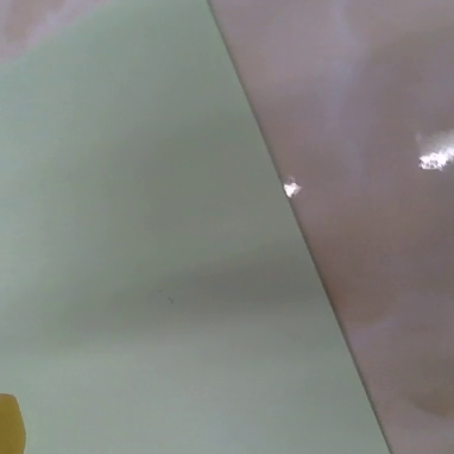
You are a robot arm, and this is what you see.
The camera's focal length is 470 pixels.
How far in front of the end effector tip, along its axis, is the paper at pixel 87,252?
Estimated 41 mm.
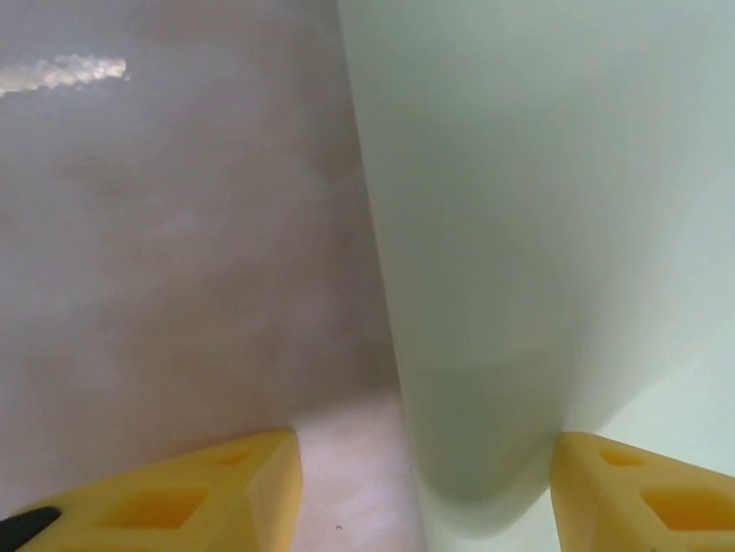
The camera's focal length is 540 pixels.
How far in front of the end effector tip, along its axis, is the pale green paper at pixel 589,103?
Estimated 14 mm.
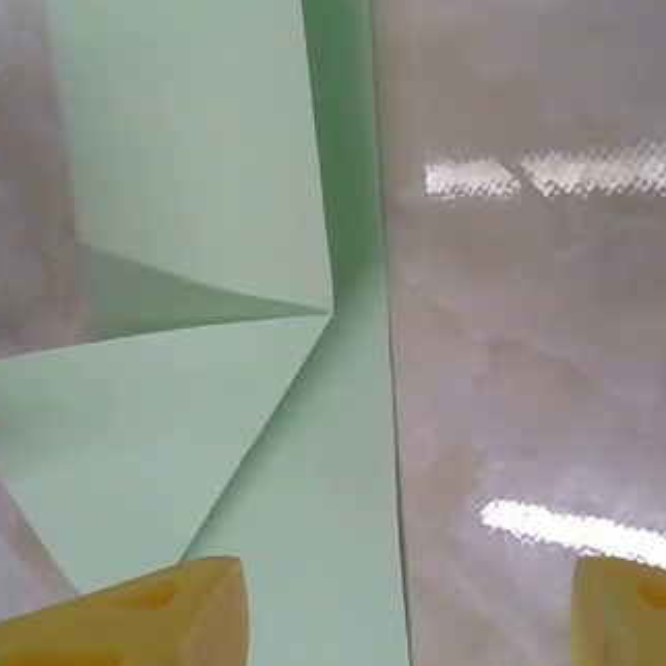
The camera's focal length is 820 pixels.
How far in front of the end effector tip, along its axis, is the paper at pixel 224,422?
Estimated 80 mm.
